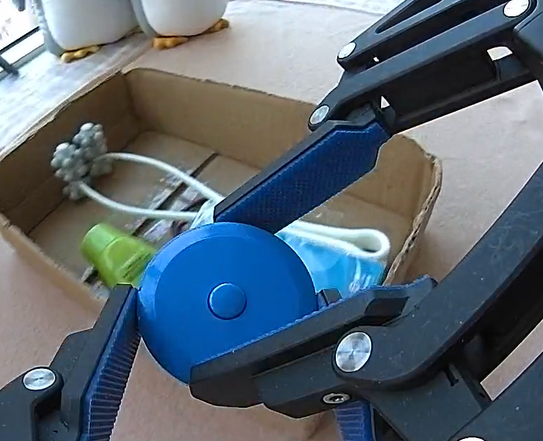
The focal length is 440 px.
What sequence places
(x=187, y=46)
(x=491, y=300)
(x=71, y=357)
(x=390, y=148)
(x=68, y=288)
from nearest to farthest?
1. (x=491, y=300)
2. (x=71, y=357)
3. (x=68, y=288)
4. (x=390, y=148)
5. (x=187, y=46)

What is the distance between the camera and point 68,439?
6.1 centimetres

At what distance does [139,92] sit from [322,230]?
0.199m

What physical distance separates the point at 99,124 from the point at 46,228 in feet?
0.312

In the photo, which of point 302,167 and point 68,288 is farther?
point 68,288

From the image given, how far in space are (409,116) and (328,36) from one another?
1.372ft

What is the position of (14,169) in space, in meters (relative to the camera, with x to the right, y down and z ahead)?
(-0.183, -0.034, 0.271)

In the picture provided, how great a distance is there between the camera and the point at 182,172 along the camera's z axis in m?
0.303

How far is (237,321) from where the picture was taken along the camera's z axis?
103 mm

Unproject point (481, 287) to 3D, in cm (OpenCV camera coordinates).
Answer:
(2.8, 0.9, 5.3)

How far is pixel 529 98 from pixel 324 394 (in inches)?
16.70

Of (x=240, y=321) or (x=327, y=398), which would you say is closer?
(x=327, y=398)

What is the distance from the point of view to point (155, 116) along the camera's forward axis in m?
0.351

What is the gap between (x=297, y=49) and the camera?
1.511 feet

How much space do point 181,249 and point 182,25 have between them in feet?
1.470

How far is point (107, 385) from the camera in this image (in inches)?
3.14

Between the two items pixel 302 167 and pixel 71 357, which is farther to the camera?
pixel 302 167

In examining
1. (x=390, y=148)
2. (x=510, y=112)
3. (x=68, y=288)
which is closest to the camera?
(x=68, y=288)

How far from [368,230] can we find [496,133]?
183 mm

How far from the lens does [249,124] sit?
30.7 centimetres

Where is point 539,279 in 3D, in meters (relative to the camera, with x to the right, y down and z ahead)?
(0.037, 0.009, 0.051)

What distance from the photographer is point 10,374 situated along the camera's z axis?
0.729 ft

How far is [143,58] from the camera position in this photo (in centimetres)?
48.5
